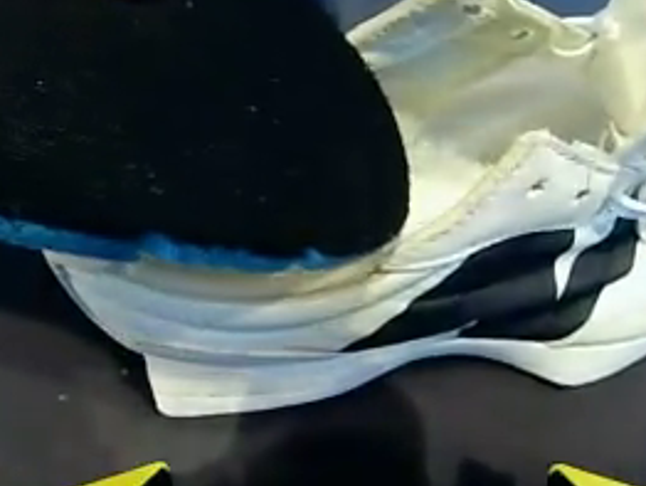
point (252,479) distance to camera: 7 inches
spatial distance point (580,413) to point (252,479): 5 inches
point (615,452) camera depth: 7 inches
